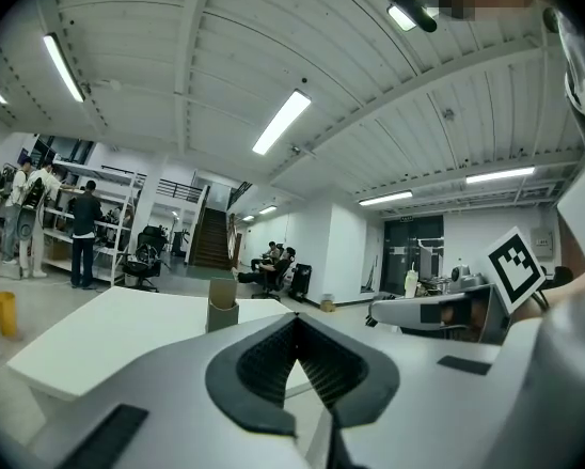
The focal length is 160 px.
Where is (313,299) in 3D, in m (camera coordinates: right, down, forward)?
(0.467, 1.469, 3.459)

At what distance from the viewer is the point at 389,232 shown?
4.771m

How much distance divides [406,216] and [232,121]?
5.007 meters

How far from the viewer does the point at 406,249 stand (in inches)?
167.38

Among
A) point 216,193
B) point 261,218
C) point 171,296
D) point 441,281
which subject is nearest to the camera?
point 171,296

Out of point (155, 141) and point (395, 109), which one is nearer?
point (395, 109)

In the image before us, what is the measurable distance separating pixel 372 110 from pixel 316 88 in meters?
0.678

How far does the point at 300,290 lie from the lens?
3.603 metres

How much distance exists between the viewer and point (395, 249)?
14.849 ft

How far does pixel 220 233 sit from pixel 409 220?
582.2 centimetres

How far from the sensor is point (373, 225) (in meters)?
4.658

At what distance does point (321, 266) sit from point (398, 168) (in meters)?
2.529

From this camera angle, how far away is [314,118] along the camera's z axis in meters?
1.891

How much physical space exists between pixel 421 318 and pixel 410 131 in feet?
8.749

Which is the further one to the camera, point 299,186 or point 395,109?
point 299,186

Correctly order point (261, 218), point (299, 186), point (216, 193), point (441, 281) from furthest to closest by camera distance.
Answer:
point (261, 218) > point (216, 193) > point (299, 186) > point (441, 281)

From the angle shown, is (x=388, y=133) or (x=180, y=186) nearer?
(x=388, y=133)

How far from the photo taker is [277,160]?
3061 mm

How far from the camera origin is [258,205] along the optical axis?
208.01 inches

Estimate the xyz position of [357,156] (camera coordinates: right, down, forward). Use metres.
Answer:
(1.118, -1.358, 2.531)

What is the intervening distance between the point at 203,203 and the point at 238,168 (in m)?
2.219

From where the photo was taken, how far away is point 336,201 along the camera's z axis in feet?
12.008

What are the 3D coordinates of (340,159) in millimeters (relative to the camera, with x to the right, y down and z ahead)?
(860, -1361, 2712)
